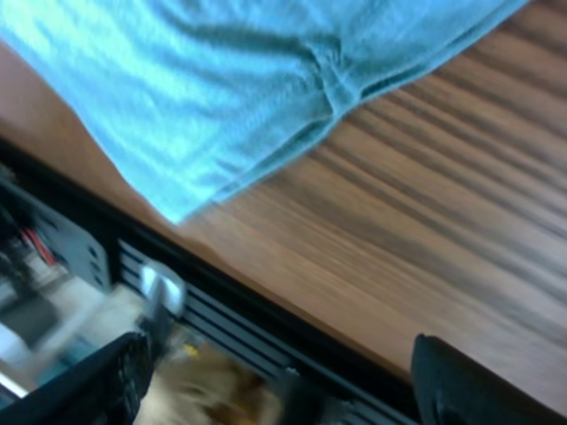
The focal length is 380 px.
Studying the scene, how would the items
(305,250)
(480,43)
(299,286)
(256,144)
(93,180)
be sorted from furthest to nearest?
(93,180) > (299,286) > (305,250) > (256,144) > (480,43)

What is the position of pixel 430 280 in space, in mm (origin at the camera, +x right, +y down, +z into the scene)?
(63, 29, 164)

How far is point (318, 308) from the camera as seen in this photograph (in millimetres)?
215

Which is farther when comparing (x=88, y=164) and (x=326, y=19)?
(x=88, y=164)

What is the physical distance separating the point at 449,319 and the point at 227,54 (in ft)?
0.484

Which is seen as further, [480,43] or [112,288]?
[112,288]

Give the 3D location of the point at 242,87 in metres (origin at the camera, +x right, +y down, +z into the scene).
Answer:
(-0.016, -0.048, 0.146)

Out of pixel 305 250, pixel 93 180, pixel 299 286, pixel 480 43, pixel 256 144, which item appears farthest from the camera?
pixel 93 180

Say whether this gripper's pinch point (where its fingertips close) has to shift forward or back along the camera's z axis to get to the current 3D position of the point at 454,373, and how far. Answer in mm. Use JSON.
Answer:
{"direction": "back", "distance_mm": 22}

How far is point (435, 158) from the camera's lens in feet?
0.426

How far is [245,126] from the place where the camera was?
157 millimetres

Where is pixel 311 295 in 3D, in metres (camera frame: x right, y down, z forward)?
(0.015, 0.046, 0.211)

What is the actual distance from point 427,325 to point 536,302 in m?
0.050

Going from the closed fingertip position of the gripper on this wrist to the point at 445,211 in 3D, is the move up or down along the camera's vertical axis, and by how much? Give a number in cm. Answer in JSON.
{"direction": "up", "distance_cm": 3.5}

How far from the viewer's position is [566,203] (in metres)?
0.119

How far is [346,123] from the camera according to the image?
0.447ft

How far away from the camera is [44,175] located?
252 millimetres

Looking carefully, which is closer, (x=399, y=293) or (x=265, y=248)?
(x=399, y=293)

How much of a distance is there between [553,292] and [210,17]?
0.159 metres

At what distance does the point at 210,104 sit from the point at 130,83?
4.3 centimetres

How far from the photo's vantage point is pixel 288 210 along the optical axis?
17.7cm

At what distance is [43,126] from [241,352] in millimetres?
186

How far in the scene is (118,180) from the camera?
0.737 ft

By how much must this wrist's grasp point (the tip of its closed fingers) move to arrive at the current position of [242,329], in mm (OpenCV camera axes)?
(-24, 37, 137)

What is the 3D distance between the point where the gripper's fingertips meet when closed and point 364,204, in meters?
0.079

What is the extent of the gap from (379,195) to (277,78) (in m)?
0.059

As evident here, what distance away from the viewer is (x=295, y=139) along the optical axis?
5.92 inches
